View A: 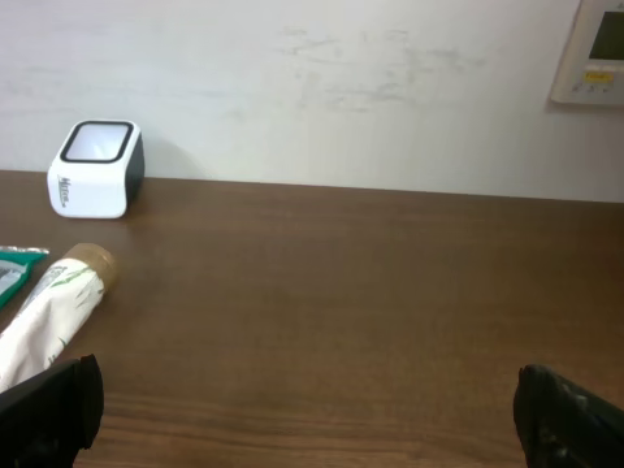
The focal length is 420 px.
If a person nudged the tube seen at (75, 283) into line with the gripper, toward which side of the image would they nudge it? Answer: Right
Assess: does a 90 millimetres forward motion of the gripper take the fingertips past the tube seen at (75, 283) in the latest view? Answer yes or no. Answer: No
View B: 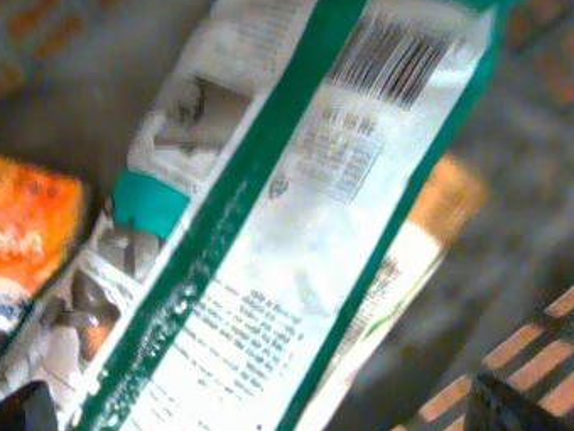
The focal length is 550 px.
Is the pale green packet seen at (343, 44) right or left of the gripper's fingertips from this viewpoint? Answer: Right
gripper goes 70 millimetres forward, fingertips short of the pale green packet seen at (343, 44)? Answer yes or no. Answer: Yes
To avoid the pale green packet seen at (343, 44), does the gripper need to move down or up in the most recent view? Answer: Down
